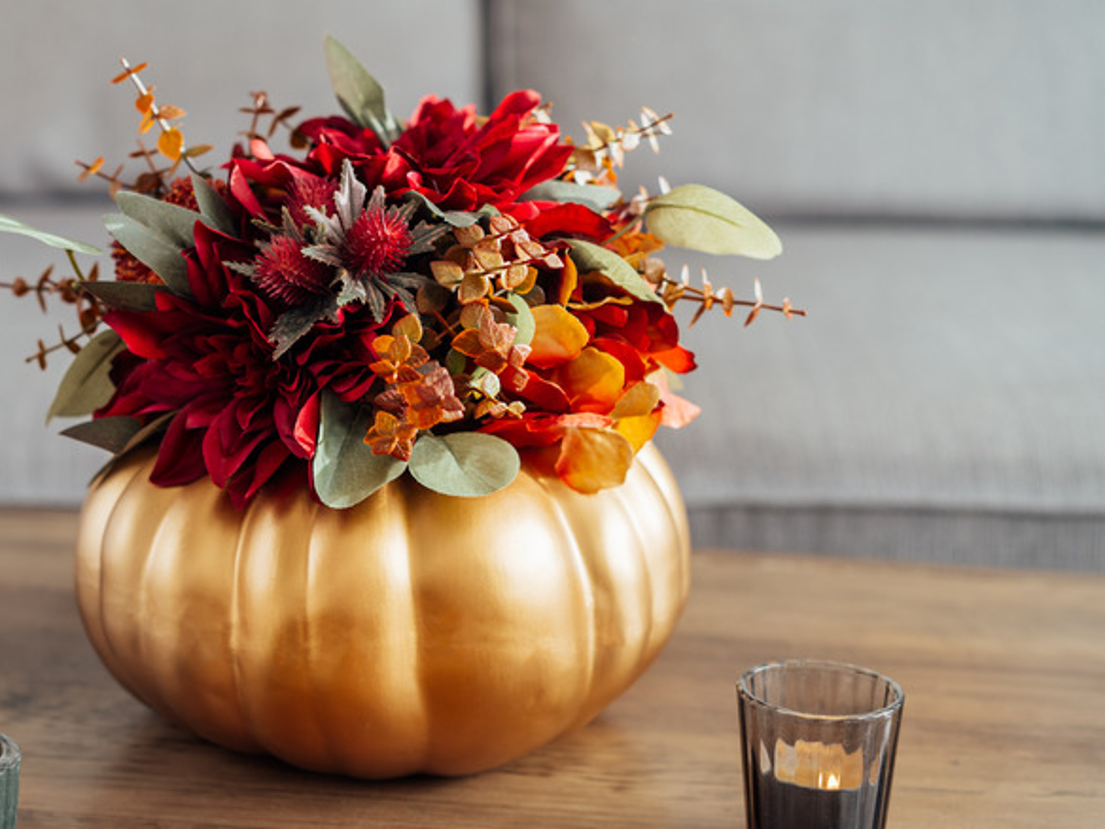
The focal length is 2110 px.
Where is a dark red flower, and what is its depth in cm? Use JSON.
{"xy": [231, 375], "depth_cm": 72.9}
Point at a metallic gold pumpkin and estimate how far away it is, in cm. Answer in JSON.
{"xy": [383, 610], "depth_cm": 69.8}
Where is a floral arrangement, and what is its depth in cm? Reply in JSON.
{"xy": [383, 299], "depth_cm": 69.1}
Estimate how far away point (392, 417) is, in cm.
68.5
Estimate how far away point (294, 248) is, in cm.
69.6
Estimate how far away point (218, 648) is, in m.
0.718
